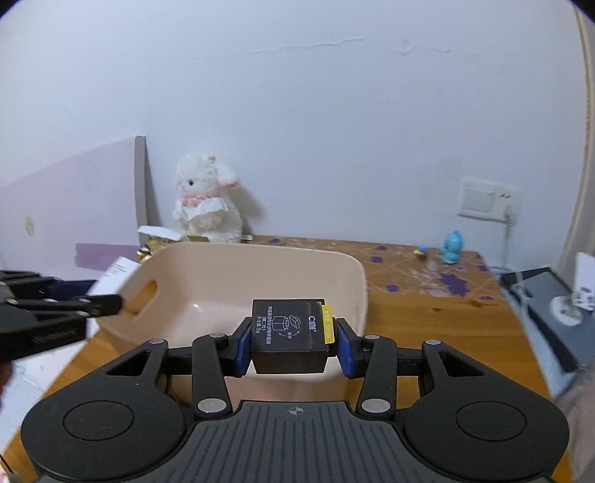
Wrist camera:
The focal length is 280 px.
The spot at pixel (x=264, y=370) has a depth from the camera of 12.3 cm.
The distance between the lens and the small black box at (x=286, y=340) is 11.8 cm.
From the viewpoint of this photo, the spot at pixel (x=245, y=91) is 51.1 cm away.
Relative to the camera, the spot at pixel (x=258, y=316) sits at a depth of 12.7 cm.
